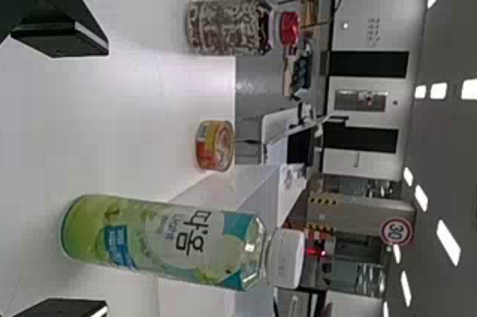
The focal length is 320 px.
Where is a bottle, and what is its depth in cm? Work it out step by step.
Location: (199, 245)
Edges: (176, 278), (188, 207)
Span in the image = √((188 − 176)² + (278 − 207)²) = 72 px
Physical span ≈ 5.0 cm
Distance from the camera = focal length × physical span / span in the image = 320 × 5.0 / 72 = 22.2 cm
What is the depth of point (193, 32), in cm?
38.9
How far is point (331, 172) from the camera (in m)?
9.715
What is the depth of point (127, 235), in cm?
22.9
